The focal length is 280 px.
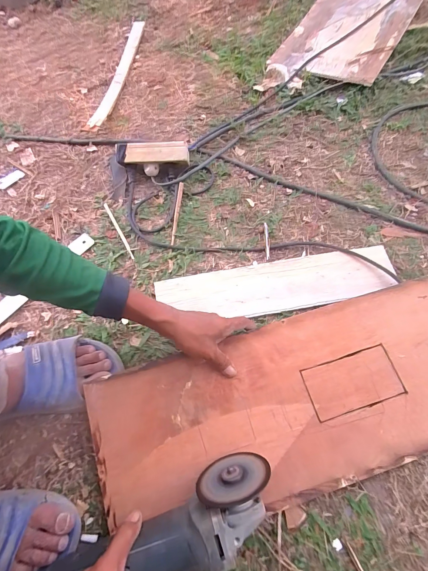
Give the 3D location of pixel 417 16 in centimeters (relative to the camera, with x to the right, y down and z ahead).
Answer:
(57.1, -75.7, 79.9)

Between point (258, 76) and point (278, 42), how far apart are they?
17.3 centimetres

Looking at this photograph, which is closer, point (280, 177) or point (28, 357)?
point (28, 357)

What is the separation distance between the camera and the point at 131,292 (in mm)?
383

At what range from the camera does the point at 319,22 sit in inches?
32.88

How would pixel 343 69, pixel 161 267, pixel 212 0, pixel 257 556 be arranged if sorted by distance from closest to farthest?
pixel 257 556 < pixel 161 267 < pixel 343 69 < pixel 212 0

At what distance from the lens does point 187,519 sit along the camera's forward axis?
13.56 inches

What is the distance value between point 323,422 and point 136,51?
3.396ft

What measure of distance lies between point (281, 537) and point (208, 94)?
3.020 ft

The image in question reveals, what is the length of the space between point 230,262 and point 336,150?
15.94 inches

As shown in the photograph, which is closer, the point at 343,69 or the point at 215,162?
the point at 215,162

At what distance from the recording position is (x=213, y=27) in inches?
34.62

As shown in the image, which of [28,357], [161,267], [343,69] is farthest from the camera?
[343,69]

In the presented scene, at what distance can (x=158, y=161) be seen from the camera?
0.615m

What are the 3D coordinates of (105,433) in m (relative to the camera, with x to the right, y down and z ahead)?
(-0.162, 0.220, 0.426)

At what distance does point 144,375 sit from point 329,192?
53.7 cm

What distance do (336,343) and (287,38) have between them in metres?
0.897

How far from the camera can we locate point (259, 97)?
744mm

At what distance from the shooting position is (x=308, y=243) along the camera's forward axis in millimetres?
579

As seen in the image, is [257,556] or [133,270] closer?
[257,556]

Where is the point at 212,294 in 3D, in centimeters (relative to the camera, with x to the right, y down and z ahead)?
(-0.2, 1.7, 53.6)

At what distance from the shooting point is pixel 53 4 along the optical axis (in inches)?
36.76

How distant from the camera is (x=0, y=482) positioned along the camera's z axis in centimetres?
42.3
